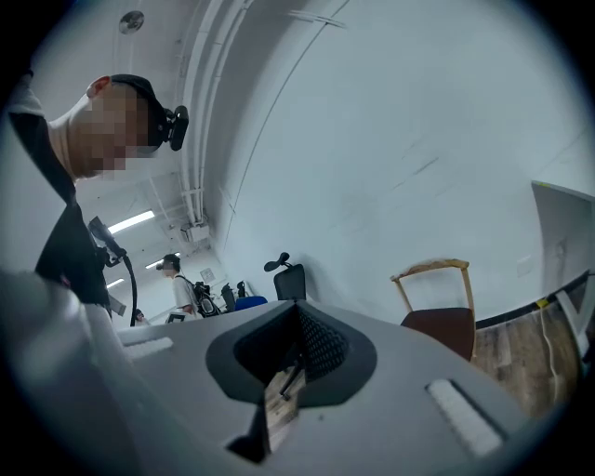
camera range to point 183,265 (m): 4.81
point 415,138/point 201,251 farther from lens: point 201,251
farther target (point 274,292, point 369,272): point 274,292
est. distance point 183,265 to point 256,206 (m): 5.48
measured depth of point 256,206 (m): 1.70
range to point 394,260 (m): 0.76
